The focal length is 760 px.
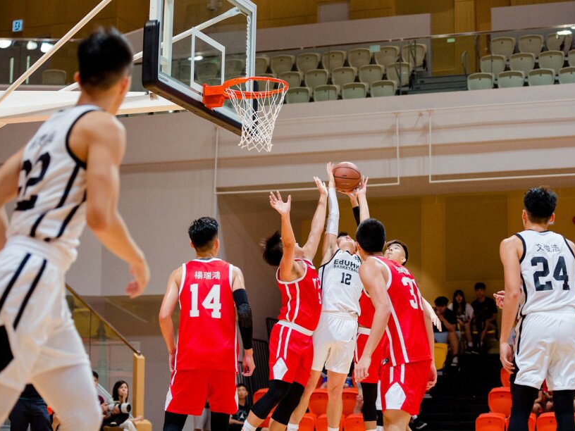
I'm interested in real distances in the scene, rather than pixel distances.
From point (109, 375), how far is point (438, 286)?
863cm

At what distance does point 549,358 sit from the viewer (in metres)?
5.09

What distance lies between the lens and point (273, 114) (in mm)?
11410

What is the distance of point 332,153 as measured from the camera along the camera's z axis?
45.5ft

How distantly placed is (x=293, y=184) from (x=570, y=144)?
491cm

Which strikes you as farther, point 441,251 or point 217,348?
point 441,251

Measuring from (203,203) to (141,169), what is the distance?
58.3 inches

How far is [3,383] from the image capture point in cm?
291

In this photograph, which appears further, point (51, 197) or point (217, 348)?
point (217, 348)

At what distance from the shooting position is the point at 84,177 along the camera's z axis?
3.03 metres

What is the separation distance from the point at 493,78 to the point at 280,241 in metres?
7.69

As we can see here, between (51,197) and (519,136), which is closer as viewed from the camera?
(51,197)

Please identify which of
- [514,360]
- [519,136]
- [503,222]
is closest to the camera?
[514,360]

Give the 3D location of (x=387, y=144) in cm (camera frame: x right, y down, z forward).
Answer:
(178, -127, 1355)

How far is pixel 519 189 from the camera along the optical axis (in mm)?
14495

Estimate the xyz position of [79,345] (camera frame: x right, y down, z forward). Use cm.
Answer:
(-85, 53, 312)

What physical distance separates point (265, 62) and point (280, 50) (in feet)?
1.58

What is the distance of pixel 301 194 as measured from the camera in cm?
1497

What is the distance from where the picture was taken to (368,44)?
14.0 meters

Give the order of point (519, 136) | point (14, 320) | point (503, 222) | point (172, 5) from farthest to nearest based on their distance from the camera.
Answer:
point (503, 222)
point (519, 136)
point (172, 5)
point (14, 320)

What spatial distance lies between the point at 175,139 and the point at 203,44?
5.88 meters

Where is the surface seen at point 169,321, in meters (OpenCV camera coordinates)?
(-0.92, 0.83, 5.98)

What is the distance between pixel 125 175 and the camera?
599 inches
